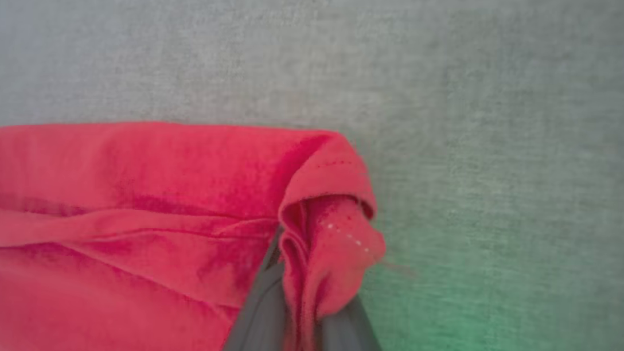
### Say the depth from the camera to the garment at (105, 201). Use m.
The garment at (105, 201) sits about 0.128 meters away.

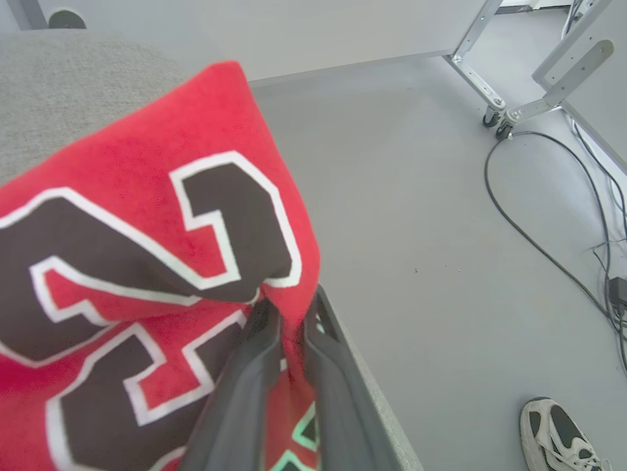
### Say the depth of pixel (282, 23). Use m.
Pixel (282, 23) sits about 0.558 meters away.

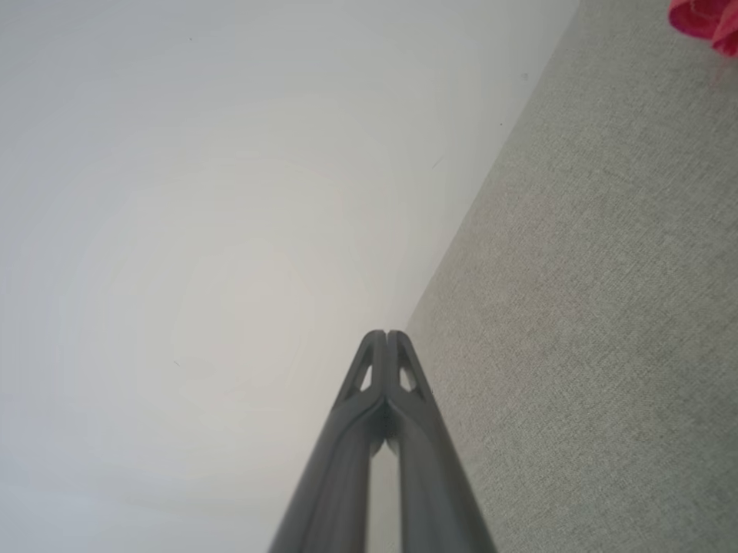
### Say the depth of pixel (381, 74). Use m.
Pixel (381, 74) sits about 0.532 meters away.

